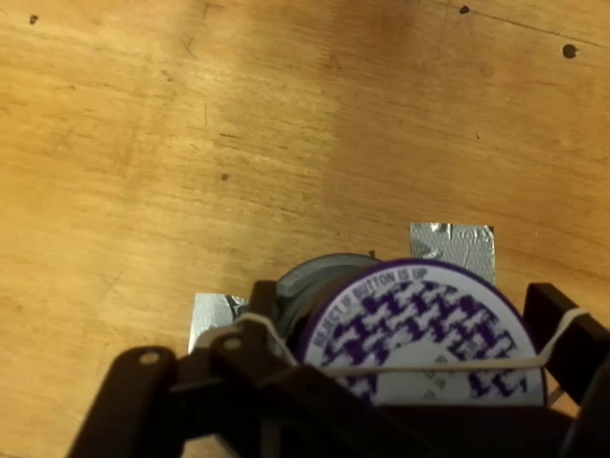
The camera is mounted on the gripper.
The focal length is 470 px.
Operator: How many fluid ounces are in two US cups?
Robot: Two US cups hold 16 US fluid ounces.
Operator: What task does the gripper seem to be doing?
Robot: Gripping or opening a jar lid
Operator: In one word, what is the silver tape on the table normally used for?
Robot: Sticking
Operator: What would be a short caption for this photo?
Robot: Gripper at a jar on a wooden table
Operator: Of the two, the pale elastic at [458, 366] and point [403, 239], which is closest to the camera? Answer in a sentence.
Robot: The pale elastic at [458, 366] is nearer.
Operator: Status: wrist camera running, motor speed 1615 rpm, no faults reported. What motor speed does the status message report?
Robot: 1615 rpm
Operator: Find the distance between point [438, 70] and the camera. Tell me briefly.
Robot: Looks like 11.1 inches.
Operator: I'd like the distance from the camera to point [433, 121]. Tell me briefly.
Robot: Close to 10.9 inches.
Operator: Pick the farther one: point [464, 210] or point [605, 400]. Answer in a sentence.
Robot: Point [464, 210] lies farther out.
